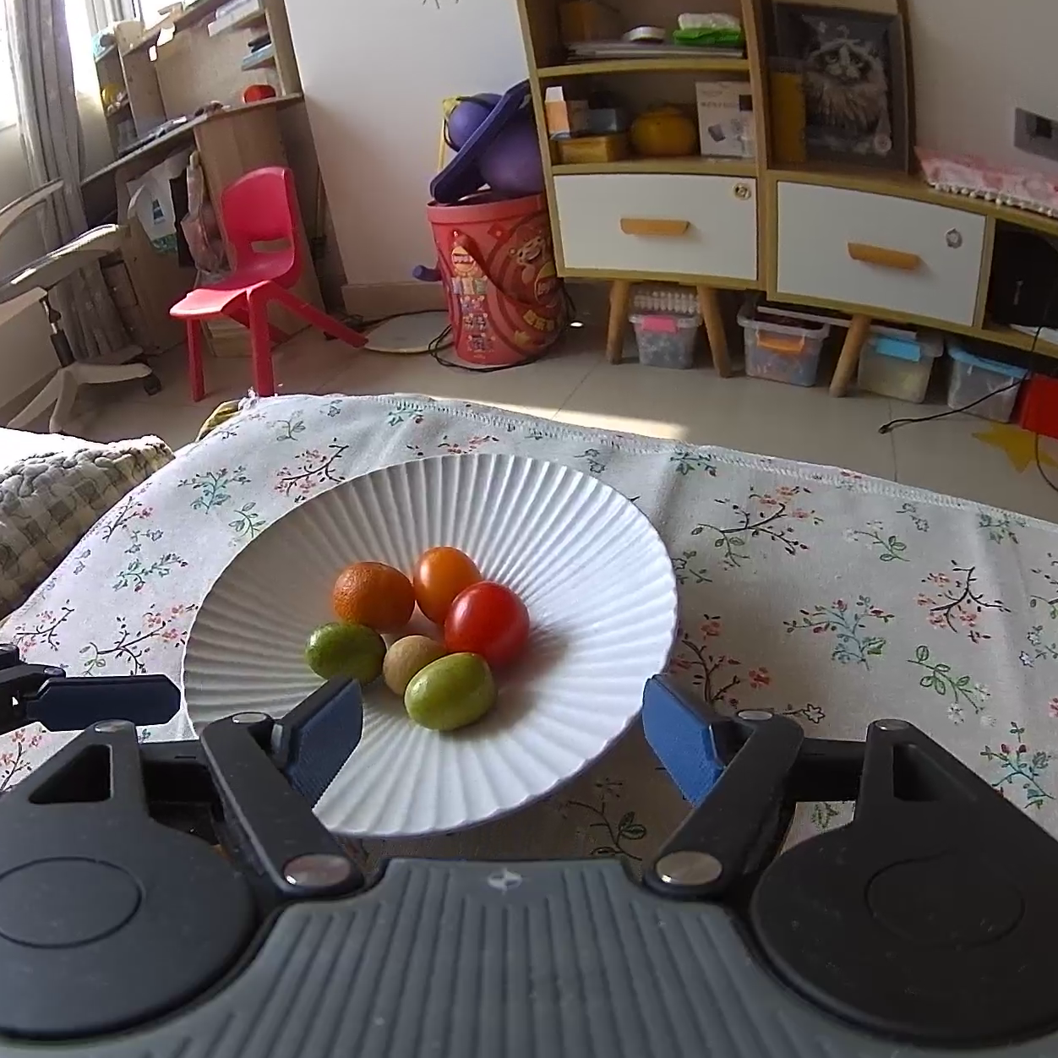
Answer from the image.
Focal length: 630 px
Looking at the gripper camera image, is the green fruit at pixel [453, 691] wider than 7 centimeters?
No.

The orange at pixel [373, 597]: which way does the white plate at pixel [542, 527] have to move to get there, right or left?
left

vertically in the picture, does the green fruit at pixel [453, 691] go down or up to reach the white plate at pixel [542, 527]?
up

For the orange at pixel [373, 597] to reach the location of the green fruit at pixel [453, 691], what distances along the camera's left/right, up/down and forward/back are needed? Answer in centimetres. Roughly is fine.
4 to the right, 3 down and 4 back

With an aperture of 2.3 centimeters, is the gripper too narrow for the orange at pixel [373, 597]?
Yes.

